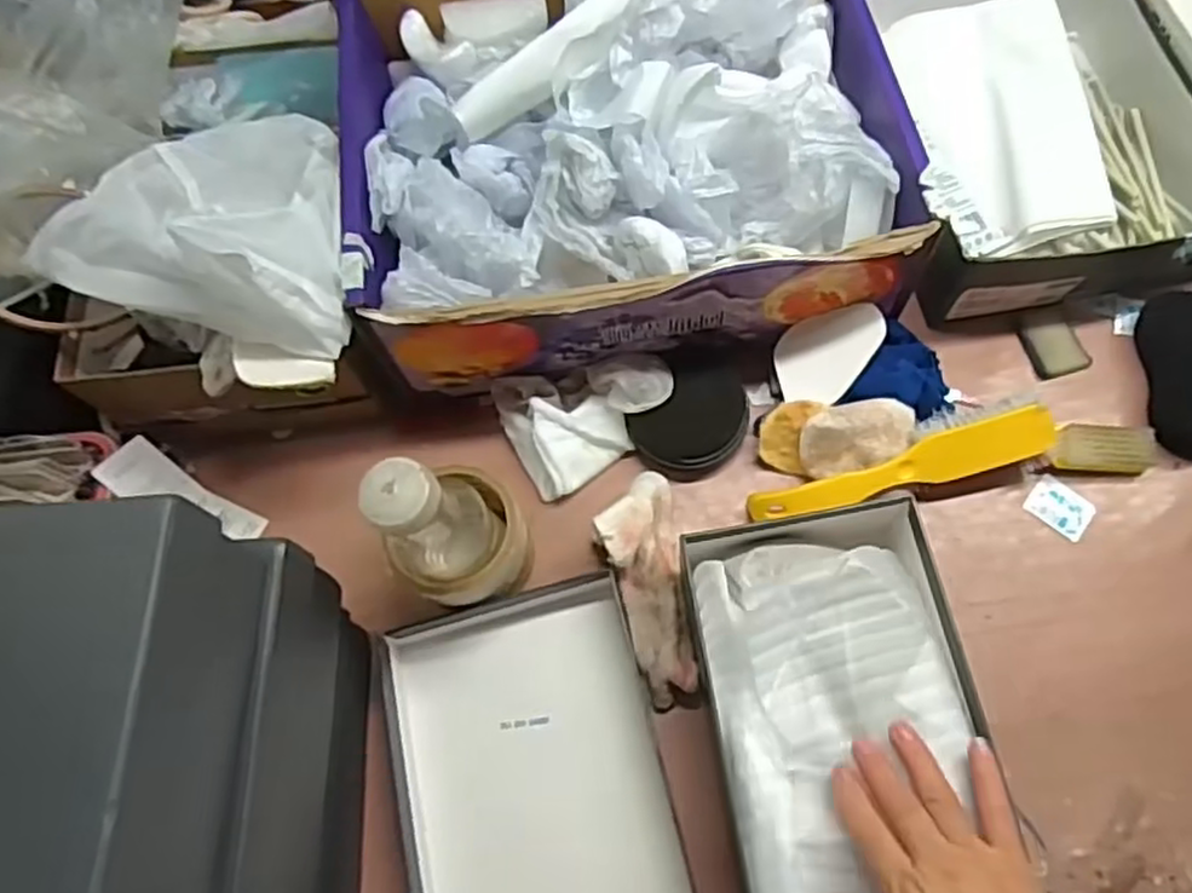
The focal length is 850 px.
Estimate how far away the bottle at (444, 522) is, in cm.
52.5
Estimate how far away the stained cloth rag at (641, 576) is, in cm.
58.8
